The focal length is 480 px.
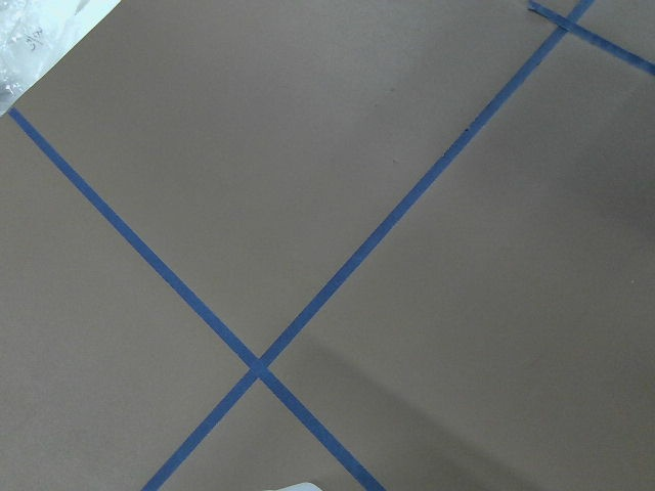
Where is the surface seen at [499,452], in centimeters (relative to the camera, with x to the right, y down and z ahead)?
(12.1, 14.4, 33.4)

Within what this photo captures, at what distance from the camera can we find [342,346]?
0.38 m

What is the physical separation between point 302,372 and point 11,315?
27.8cm

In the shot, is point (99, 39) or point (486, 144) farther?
point (99, 39)

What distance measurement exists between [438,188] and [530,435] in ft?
0.65

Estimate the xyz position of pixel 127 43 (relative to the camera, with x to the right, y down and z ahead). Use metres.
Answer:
(-0.212, -0.217, 0.503)

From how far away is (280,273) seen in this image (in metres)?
0.40

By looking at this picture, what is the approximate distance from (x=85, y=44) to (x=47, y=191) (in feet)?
0.56

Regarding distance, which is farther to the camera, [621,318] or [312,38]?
[312,38]

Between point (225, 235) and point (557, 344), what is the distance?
0.918 feet

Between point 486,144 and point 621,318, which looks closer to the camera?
point 621,318

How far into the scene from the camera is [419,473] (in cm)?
34.0

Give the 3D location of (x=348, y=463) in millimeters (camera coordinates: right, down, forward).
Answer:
(15, 158, 349)

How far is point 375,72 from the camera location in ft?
1.45

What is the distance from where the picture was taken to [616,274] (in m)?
0.35

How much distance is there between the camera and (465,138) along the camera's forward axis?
407 mm

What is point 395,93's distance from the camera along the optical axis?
0.43 meters

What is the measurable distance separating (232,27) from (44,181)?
244mm

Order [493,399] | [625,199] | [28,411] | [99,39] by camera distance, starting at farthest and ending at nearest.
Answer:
[99,39] → [28,411] → [625,199] → [493,399]

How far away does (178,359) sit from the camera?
39.5cm

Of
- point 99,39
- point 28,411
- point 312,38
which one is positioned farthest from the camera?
point 99,39

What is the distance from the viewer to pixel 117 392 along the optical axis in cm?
39.5

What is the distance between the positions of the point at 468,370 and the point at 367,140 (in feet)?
0.69
